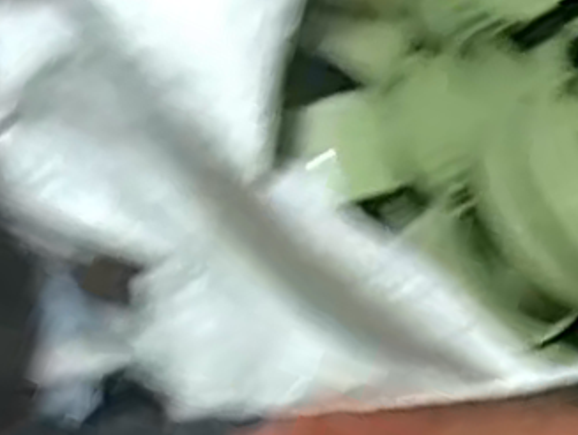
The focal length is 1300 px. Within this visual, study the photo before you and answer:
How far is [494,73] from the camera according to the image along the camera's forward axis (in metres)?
0.846

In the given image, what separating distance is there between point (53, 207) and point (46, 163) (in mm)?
21

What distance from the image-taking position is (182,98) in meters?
0.566

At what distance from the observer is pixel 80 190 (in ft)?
2.022

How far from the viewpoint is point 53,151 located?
61.5 centimetres

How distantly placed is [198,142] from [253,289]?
0.121 metres

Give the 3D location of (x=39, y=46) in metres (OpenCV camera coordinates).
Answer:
(-0.111, -0.077, 0.596)

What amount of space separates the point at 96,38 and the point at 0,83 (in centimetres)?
6.0

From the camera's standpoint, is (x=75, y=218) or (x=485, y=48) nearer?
(x=75, y=218)

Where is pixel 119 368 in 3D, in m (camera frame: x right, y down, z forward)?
(-0.113, 0.101, 0.904)

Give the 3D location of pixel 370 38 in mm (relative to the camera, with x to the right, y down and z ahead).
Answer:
(51, -113, 814)

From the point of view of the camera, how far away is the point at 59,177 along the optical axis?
613mm

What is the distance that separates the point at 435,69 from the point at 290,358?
25.0 cm

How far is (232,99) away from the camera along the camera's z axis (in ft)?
1.846

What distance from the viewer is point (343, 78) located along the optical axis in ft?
2.634

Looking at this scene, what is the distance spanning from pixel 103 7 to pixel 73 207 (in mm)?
102

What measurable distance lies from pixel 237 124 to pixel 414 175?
0.899 ft

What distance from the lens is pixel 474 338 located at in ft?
2.119

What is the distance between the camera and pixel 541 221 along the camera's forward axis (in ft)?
2.352
